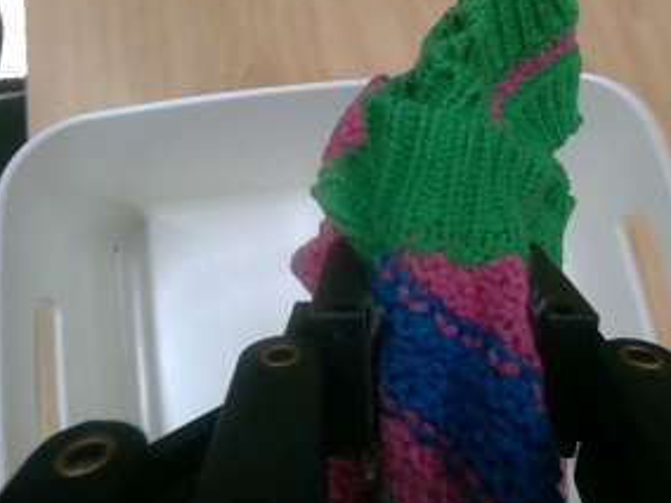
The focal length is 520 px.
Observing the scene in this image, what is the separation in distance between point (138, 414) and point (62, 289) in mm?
78

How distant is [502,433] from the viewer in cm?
6.9

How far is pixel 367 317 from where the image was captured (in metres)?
0.079

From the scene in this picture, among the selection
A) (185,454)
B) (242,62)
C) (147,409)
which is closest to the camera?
(185,454)

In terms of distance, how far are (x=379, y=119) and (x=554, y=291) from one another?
0.139 feet

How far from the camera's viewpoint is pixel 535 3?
93 mm

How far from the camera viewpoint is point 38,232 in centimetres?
21.7

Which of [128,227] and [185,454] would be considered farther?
[128,227]

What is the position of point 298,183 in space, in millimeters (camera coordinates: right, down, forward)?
(-20, -39, 297)

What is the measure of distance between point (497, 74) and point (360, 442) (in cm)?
7.1

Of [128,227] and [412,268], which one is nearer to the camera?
[412,268]

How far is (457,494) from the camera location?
7.1 centimetres

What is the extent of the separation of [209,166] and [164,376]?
11.1 centimetres

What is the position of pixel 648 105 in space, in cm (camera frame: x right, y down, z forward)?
(21.8, -10.2, 33.9)

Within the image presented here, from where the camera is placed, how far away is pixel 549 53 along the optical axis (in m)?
0.101

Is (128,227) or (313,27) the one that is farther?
(313,27)

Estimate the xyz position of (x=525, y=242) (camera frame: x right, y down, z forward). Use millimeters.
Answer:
(33, -2, 87)

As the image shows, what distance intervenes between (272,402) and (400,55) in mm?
305

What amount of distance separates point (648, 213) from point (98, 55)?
32.1cm

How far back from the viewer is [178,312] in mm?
282

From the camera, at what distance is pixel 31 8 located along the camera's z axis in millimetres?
316

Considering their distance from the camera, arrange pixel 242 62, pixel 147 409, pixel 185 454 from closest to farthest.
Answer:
1. pixel 185 454
2. pixel 147 409
3. pixel 242 62

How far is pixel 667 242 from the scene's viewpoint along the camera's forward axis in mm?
245
